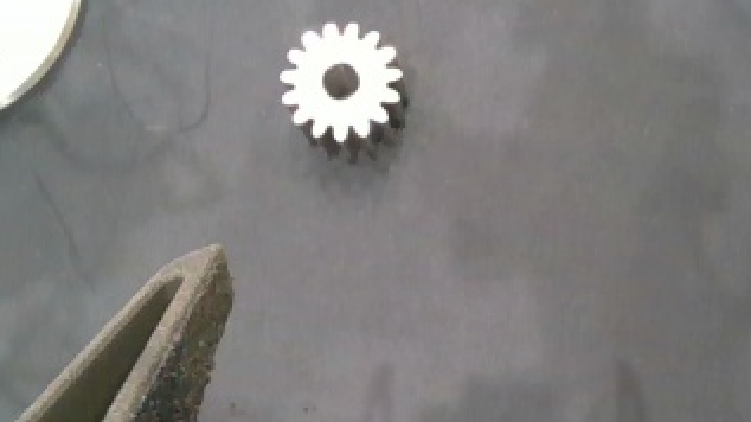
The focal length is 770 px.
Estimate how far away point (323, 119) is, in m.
0.312
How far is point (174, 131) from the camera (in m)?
0.346
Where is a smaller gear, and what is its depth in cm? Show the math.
Location: (347, 100)
Edges: (284, 95), (402, 81)
Size in the image = sqrt((402 - 284)^2 + (95 - 81)^2) = 119 px
Actual size ≈ 4.8 cm
Distance from the camera = focal length * actual size / size in the image = 770 * 4.8 / 119 = 31.1 cm
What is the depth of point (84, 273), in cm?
34.3
